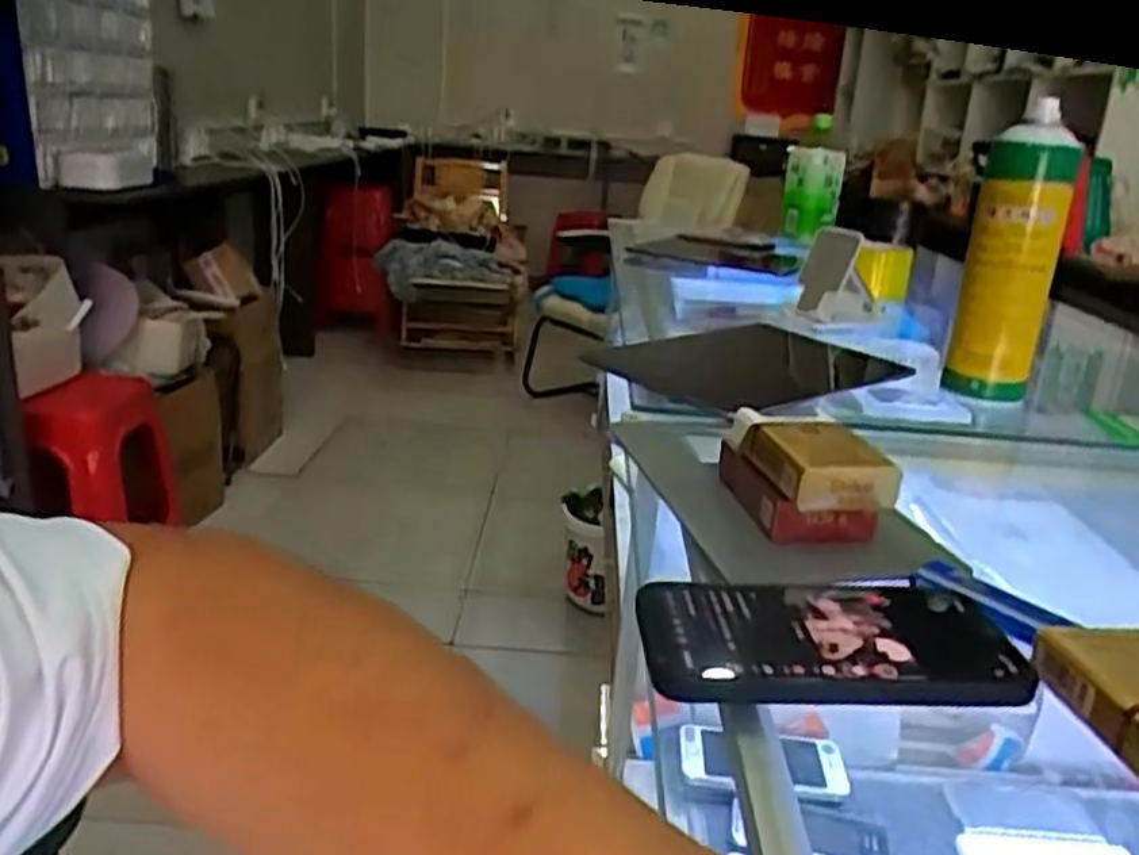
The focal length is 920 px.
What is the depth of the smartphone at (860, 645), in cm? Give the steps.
Edges: (640, 642), (1015, 648)
True span across the line of sight ≈ 15.2 cm
Span in pixels = √((1015 − 640)² + (648 − 642)²) = 375 px
Distance from the camera = focal length × true span ÷ span in pixels = 920 × 15.2 ÷ 375 = 37.3 cm
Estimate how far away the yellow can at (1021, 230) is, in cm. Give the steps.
Edges: (1049, 95), (978, 399)
True span across the line of sight ≈ 24.9 cm
Span in pixels = √((1049 − 978)² + (399 − 95)²) = 312 px
Distance from the camera = focal length × true span ÷ span in pixels = 920 × 24.9 ÷ 312 = 73.4 cm
